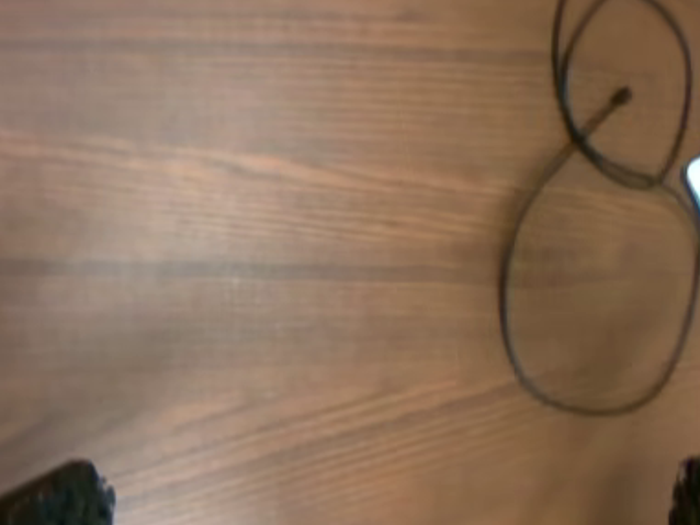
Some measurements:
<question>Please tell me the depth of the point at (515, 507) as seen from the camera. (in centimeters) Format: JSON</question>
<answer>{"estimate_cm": 50.3}</answer>
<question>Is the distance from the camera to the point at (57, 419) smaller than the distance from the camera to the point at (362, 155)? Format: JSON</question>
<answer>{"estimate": true}</answer>
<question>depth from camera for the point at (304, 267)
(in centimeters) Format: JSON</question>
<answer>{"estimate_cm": 42.3}</answer>
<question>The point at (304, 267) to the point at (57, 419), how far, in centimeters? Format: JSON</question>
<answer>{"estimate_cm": 17.8}</answer>
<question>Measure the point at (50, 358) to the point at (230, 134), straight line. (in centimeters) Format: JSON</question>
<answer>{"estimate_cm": 17.6}</answer>
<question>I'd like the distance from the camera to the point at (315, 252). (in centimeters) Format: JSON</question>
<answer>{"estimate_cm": 42.7}</answer>
